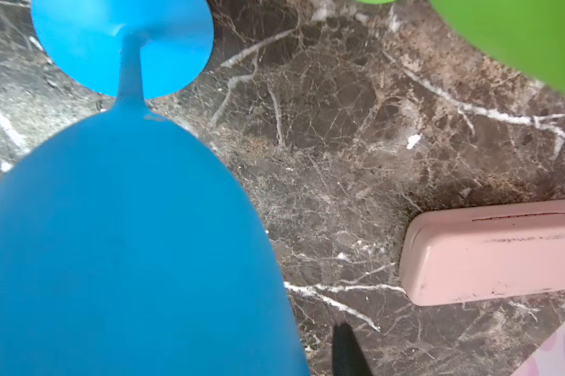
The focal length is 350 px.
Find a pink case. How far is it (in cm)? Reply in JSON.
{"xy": [506, 250], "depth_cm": 25.8}
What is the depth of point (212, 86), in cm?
19.7
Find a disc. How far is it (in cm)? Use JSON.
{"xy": [81, 0], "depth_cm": 14.1}
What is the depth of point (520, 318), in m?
0.358
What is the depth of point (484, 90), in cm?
23.2
